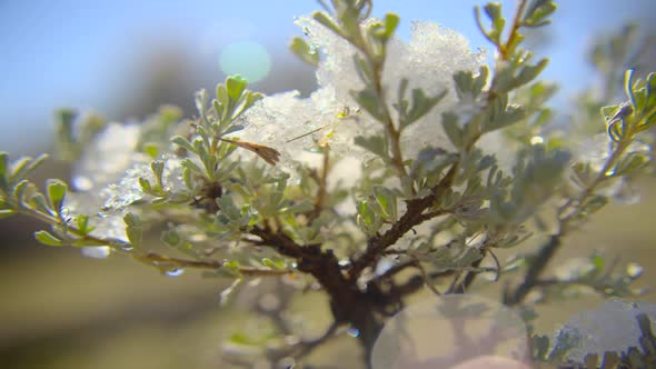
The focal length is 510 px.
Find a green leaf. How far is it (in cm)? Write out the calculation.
Location: (629, 87)
Opposite edges: (627, 69), (634, 109)
Size in the image = sqrt((634 - 627)^2 + (109 - 69)^2) = 41 px
Physical size: about 1.2 cm
Distance from the camera = focal length * physical size / size in the image = 510 * 1.2 / 41 = 14.9 cm
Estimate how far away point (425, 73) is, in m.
0.139
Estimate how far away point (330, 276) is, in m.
0.177
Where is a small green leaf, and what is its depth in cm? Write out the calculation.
Location: (26, 167)
Opposite edges: (10, 177), (46, 153)
Size in the image = sqrt((46 - 10)^2 + (177 - 153)^2) = 43 px
Physical size: about 1.3 cm
Distance from the camera = focal length * physical size / size in the image = 510 * 1.3 / 43 = 15.4 cm
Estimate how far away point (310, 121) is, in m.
0.153
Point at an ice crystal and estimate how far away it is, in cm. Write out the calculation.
Location: (338, 99)
Opposite edges: (242, 137), (480, 52)
Size in the image = sqrt((480 - 242)^2 + (137 - 52)^2) = 253 px
Physical size: about 7.2 cm
Distance from the camera = focal length * physical size / size in the image = 510 * 7.2 / 253 = 14.5 cm
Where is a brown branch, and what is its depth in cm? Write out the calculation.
Location: (401, 226)
Opposite edges: (348, 276), (457, 167)
Size in the image = sqrt((457 - 348)^2 + (276 - 167)^2) = 154 px
Physical size: about 4.4 cm
Distance from the camera = focal length * physical size / size in the image = 510 * 4.4 / 154 = 14.6 cm
